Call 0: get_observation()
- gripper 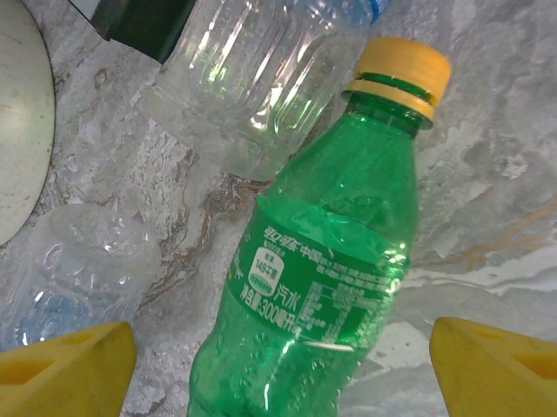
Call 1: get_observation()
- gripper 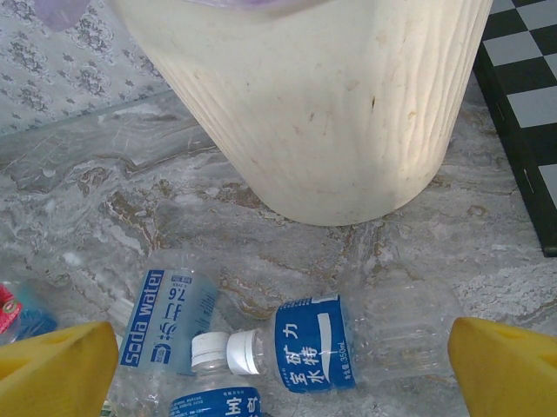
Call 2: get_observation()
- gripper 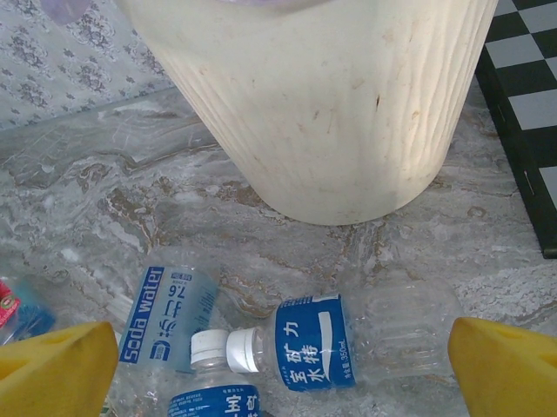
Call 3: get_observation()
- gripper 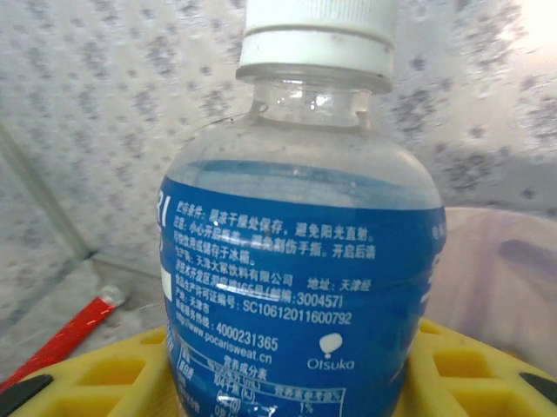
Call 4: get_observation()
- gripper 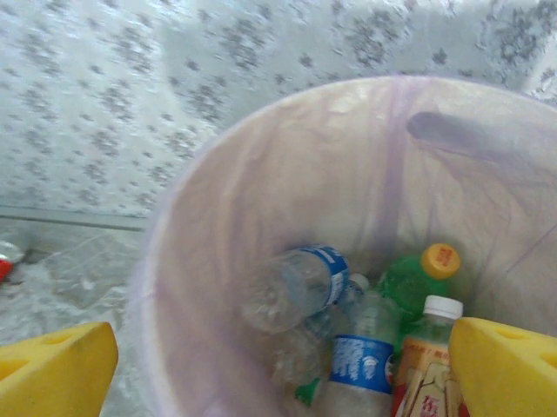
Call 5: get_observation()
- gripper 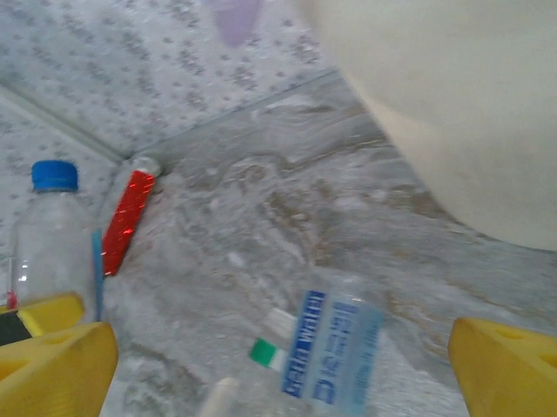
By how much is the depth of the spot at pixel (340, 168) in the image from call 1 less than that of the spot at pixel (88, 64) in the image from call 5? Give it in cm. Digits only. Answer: 33.9
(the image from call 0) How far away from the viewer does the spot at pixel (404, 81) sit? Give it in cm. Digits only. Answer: 10.2
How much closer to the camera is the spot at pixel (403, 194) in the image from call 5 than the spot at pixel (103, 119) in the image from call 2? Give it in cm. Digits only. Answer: 20.2
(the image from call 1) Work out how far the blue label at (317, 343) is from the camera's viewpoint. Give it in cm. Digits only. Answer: 21.3
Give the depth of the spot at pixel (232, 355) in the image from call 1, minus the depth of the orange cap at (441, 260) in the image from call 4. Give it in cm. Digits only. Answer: -5.5
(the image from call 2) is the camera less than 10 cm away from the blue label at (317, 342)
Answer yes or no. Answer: no
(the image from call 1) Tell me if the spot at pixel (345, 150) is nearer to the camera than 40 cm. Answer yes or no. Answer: yes
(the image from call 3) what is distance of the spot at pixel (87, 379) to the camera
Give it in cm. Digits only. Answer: 6.5
